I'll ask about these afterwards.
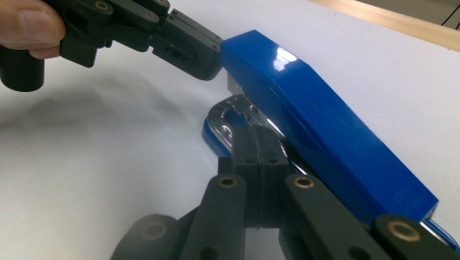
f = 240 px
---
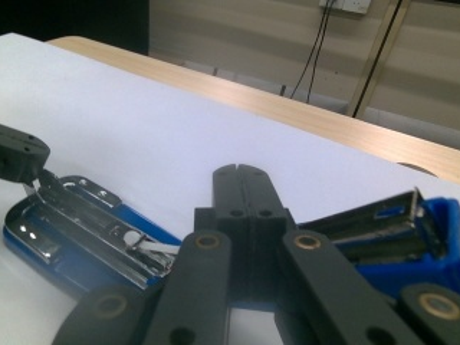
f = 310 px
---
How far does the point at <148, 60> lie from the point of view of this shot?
About 17.8 inches.

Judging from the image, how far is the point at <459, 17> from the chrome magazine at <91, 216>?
About 53.4 inches.

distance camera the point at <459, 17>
About 42.7 inches.

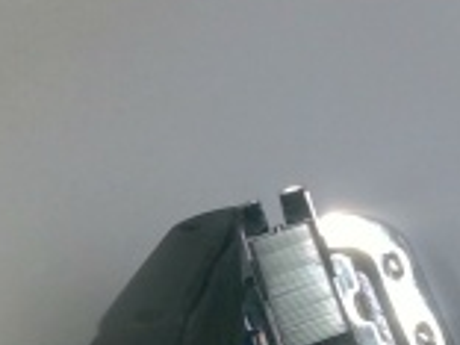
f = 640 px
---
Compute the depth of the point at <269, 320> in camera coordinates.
About 4.8 inches.

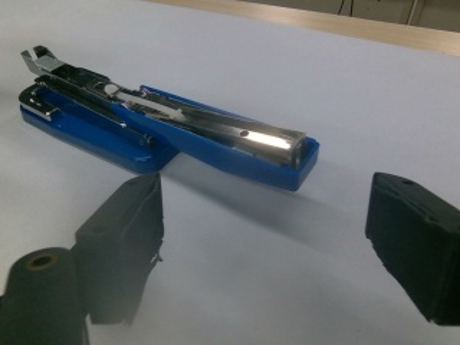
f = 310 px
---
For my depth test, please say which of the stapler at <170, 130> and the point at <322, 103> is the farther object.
The point at <322, 103>.

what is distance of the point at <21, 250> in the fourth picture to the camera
About 6.0 inches.

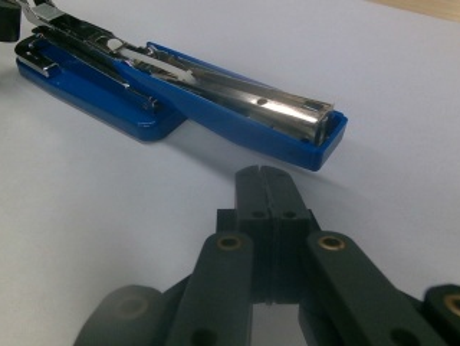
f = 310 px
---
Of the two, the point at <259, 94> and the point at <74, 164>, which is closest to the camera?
The point at <259, 94>.

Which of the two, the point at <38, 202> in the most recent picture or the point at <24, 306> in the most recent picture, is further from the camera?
The point at <38, 202> in the most recent picture.

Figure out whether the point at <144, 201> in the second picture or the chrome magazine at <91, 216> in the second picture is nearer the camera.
The chrome magazine at <91, 216> in the second picture.

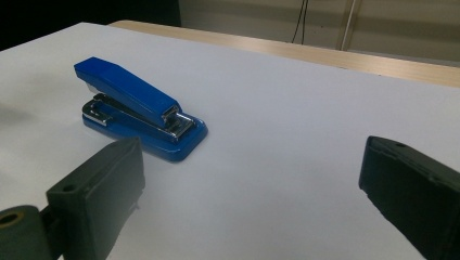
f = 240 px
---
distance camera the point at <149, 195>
About 6.9 inches.

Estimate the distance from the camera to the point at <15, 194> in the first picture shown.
About 5.2 inches.

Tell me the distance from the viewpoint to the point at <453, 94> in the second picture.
About 47.6 inches.

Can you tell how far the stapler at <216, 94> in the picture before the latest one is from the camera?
About 5.2 inches.

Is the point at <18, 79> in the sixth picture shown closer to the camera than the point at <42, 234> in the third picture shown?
Nope.

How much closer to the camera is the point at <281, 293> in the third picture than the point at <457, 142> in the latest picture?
2.8 inches.

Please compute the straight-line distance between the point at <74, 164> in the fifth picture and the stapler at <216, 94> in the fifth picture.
About 3.2 inches.

